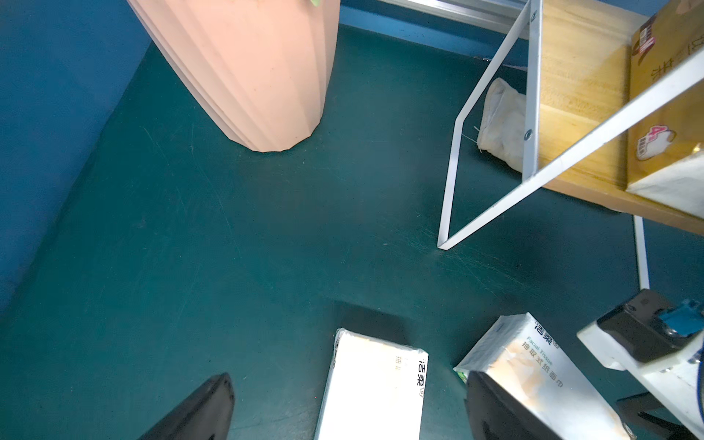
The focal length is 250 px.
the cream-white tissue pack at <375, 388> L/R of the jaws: Right.
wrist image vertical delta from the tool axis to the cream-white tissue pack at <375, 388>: Down 0.129 m.
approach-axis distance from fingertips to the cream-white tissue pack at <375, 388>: 0.074 m.
